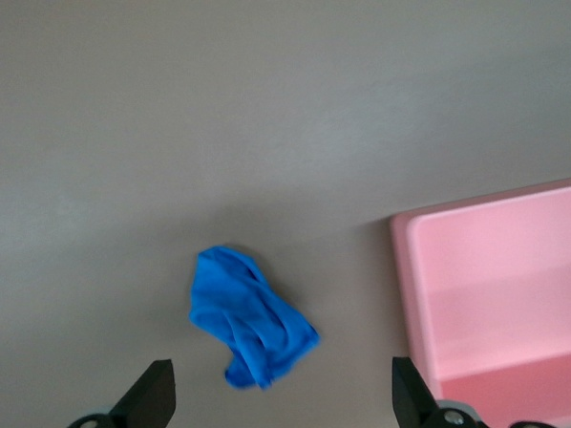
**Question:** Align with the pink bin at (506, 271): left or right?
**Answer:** Right

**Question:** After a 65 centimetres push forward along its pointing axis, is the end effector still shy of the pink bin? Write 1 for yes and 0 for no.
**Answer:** 0

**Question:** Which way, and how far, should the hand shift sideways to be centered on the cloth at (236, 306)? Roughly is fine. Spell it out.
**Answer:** Seven centimetres left

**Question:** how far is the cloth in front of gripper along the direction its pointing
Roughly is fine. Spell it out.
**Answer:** Twenty-five centimetres

